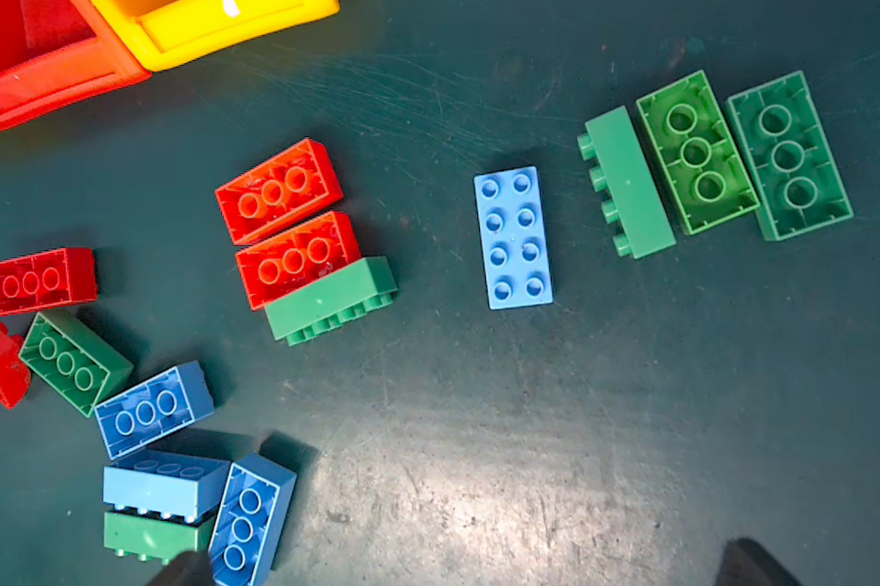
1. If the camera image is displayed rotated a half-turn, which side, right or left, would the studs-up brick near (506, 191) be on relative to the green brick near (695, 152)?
right
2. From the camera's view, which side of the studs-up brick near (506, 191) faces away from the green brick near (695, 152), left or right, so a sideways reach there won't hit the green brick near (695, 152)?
left
